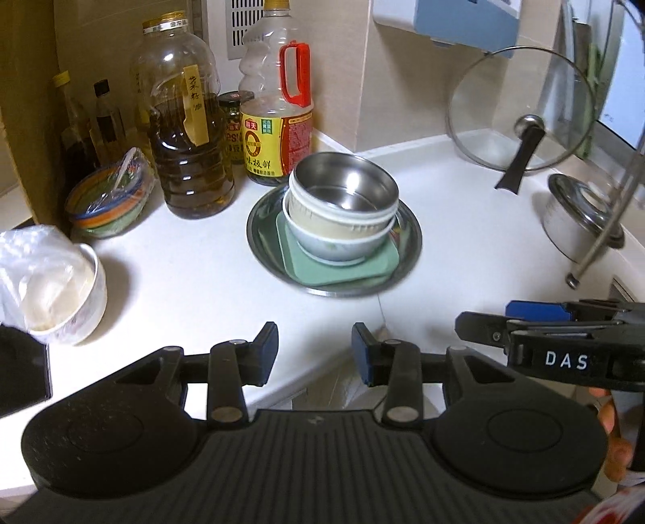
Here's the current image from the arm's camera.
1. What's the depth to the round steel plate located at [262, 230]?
Somewhere near 37.4 cm.
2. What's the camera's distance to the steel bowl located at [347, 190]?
About 34.6 cm.
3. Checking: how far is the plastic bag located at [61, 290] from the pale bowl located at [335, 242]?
29.6 cm or so.
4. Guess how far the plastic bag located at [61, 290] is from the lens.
The plastic bag located at [61, 290] sits about 22.9 cm away.
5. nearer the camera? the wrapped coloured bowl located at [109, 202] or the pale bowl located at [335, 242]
Going with the pale bowl.
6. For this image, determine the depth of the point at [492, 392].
Close to 6.1 cm.
